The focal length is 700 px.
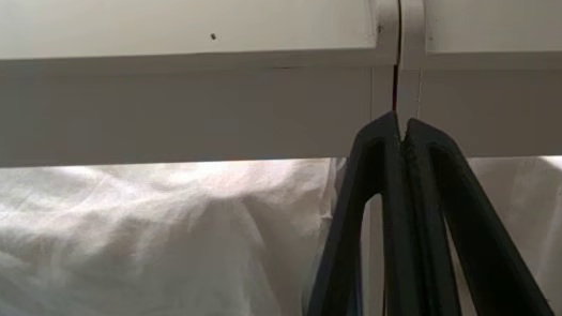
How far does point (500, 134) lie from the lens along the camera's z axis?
49.5 centimetres

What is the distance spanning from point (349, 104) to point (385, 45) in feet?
0.179

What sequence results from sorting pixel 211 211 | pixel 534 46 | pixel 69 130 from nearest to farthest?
pixel 534 46 → pixel 69 130 → pixel 211 211

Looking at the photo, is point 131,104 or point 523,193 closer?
point 131,104

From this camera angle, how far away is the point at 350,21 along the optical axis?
0.469m

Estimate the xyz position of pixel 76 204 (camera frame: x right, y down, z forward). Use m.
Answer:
(-0.226, 0.052, 0.801)

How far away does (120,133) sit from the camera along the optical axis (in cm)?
50.4

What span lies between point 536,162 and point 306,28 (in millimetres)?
374

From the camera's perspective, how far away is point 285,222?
0.757 meters

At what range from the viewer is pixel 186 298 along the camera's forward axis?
2.549 ft

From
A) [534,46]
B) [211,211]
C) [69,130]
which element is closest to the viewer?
[534,46]

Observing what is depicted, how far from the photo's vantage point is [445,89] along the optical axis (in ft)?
1.530

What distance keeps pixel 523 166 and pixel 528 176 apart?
1.1 centimetres

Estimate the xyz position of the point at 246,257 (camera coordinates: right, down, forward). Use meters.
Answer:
(-0.036, 0.107, 0.754)

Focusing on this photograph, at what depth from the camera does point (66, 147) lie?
517 mm

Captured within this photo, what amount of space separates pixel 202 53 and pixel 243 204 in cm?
31.2

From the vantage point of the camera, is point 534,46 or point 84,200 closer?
point 534,46

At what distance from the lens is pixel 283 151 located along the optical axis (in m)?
0.512

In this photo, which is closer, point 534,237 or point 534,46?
point 534,46

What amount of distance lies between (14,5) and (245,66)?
179 millimetres

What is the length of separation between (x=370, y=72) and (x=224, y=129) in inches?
4.43

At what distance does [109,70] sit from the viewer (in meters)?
0.466

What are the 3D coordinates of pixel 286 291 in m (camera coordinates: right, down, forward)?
(0.007, 0.151, 0.785)
